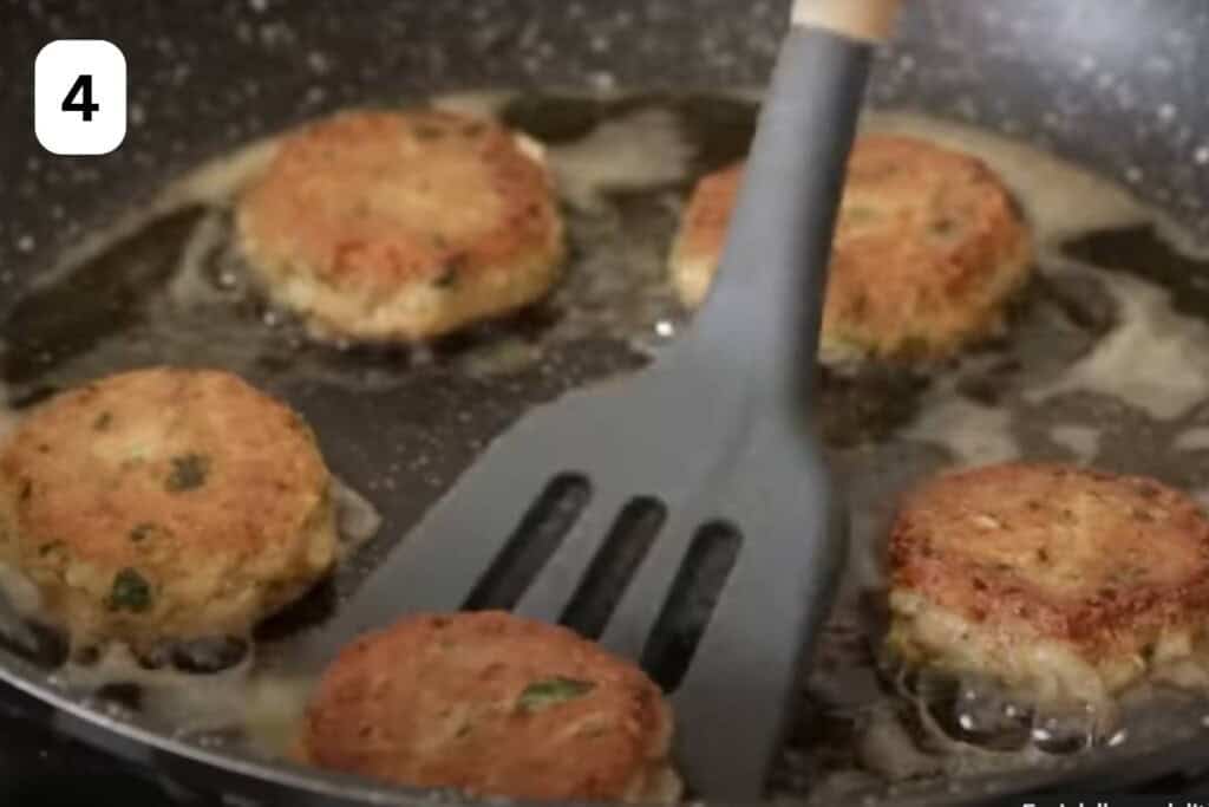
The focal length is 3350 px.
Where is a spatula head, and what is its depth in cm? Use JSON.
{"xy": [642, 551], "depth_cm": 61.9}
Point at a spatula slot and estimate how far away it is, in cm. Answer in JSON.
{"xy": [691, 603], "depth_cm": 60.8}
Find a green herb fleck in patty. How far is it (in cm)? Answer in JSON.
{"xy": [551, 694], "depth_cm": 56.5}
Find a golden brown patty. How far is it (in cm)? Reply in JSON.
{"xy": [891, 251], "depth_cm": 68.7}
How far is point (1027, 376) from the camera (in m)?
0.685
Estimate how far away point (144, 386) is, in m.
0.648
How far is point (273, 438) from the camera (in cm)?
63.6
